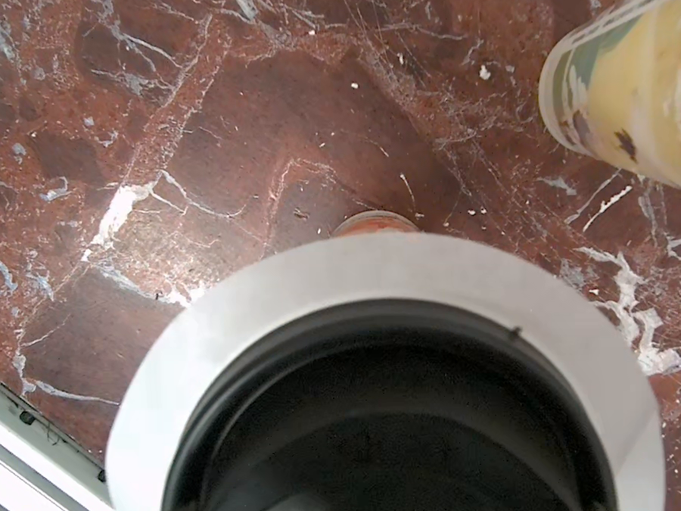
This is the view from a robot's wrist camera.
1. What's the z-distance of the point at x=550, y=443 from the camera? Answer in a sentence.
The range from the camera to the point at x=550, y=443 is 3.6 inches.
2. please estimate depth for the point at x=86, y=414
Answer in a sentence.
The photo places the point at x=86, y=414 at a depth of 11.9 inches.
3. What is the Euclidean distance between the point at x=80, y=270 and the point at x=264, y=272? Answer in a sentence.
The real-world distance between the point at x=80, y=270 and the point at x=264, y=272 is approximately 8.7 inches.
4. How far does the point at x=550, y=443 sit from the point at x=19, y=36? Reply in plain English.
Straight-line distance, the point at x=19, y=36 to the point at x=550, y=443: 11.2 inches.
5. For this image, determine the depth of the point at x=242, y=40. Answer in a sentence.
The estimated depth of the point at x=242, y=40 from the camera is 9.9 inches.
6. Report the point-to-point distance between the point at x=71, y=126 and the point at x=242, y=40. Answer in a sentence.
The distance separating the point at x=71, y=126 and the point at x=242, y=40 is roughly 3.7 inches.
7. Which is closest to the camera between the point at x=80, y=270 and the point at x=264, y=272? Answer in a sentence.
Looking at the point at x=80, y=270 and the point at x=264, y=272, the camera sits closer to the point at x=264, y=272.
